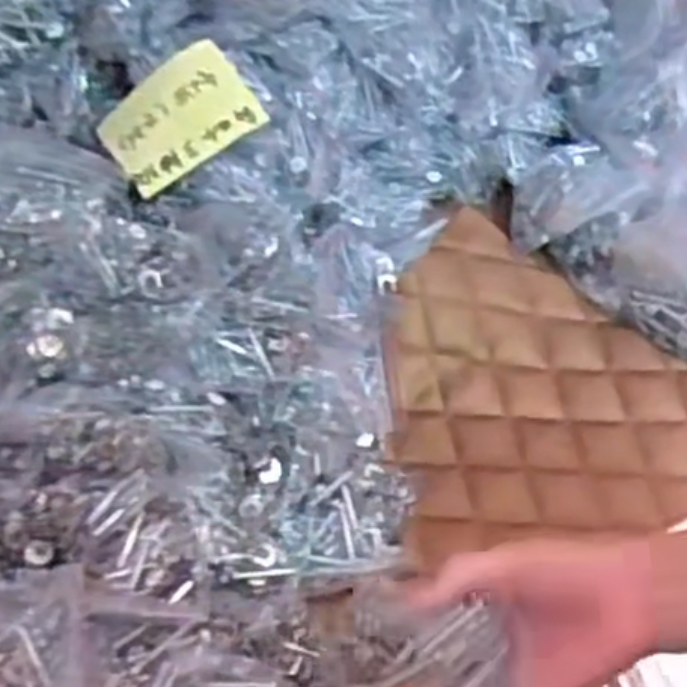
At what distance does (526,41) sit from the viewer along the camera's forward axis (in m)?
0.792

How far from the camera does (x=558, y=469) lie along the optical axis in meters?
0.671

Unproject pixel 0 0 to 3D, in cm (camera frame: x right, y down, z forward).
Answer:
(-21.5, -21.6, 71.7)

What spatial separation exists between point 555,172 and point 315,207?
19.0 cm

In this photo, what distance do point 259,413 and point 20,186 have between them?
0.196 metres

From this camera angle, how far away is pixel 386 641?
500 millimetres

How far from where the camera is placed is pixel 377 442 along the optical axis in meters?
0.668

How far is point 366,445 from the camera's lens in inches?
26.16

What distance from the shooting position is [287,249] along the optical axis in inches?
28.08

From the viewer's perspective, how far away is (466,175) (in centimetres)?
78.3

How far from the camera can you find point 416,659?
49.3cm

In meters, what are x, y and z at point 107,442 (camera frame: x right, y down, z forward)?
(-0.124, 0.055, 0.570)

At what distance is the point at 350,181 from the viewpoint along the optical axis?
2.384ft

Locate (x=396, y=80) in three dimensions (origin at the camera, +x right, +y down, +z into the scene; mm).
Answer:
(40, -179, 736)

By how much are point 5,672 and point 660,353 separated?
46.5cm
